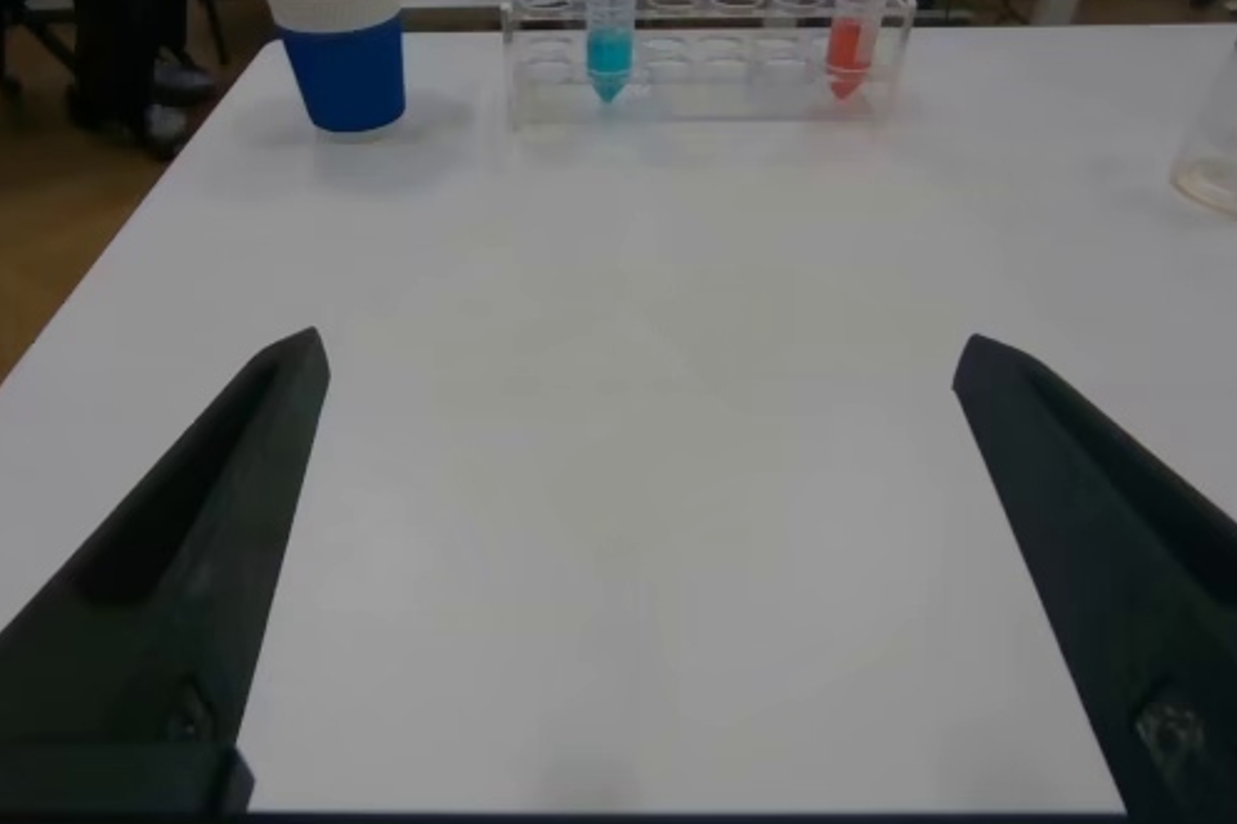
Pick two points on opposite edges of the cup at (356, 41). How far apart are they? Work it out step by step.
Real size: about 6.2 cm
Opposite edges: (285, 45), (399, 40)
Size in pixels = sqrt((399 - 285)^2 + (45 - 40)^2) = 114 px
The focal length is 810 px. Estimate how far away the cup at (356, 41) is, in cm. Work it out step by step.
Distance from the camera = focal length * real size / size in pixels = 810 * 6.2 / 114 = 44.1 cm
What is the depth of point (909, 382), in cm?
32.8
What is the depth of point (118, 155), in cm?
202.3
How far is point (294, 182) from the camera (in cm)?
44.8
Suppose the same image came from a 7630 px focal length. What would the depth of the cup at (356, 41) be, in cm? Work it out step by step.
Distance from the camera = focal length * real size / size in pixels = 7630 * 6.2 / 114 = 415.0 cm
